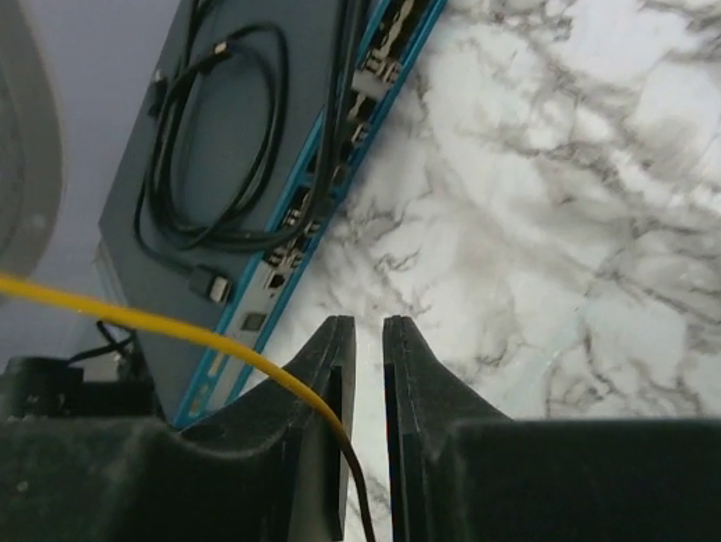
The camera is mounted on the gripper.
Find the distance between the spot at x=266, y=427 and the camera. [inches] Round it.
Approx. 3 inches
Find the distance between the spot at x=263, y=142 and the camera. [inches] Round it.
Approx. 14 inches
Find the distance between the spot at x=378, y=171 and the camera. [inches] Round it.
Approx. 13 inches
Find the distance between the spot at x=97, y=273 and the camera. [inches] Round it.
Approx. 28 inches
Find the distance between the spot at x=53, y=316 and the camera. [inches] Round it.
Approx. 29 inches
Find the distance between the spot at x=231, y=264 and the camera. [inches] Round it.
Approx. 15 inches
